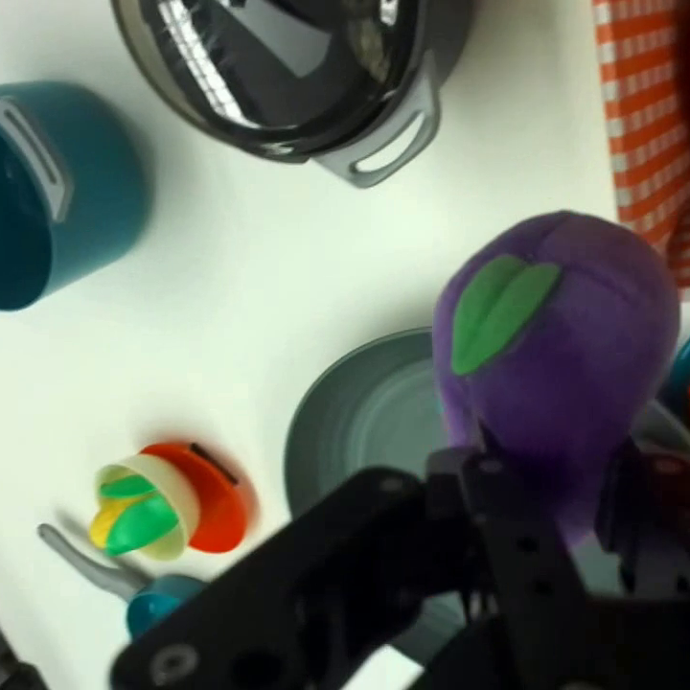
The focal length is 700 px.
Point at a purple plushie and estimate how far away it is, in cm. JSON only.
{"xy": [575, 326], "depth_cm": 12.9}
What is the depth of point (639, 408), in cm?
13.5
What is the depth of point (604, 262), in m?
0.13
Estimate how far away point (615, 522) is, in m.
0.13
